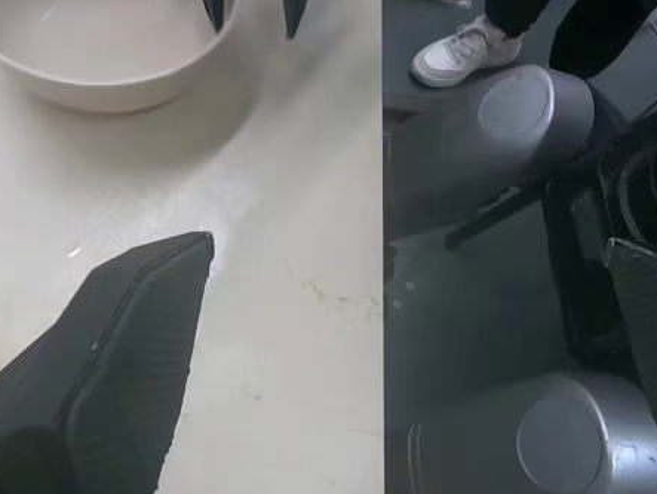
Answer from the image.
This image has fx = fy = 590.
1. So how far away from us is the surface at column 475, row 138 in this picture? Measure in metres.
It's 0.449 meters away.
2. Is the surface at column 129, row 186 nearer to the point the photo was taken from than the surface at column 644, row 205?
yes
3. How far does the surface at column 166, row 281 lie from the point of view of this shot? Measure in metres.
Depth: 0.081 meters.
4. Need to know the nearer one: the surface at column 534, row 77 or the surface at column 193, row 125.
The closer one is the surface at column 193, row 125.
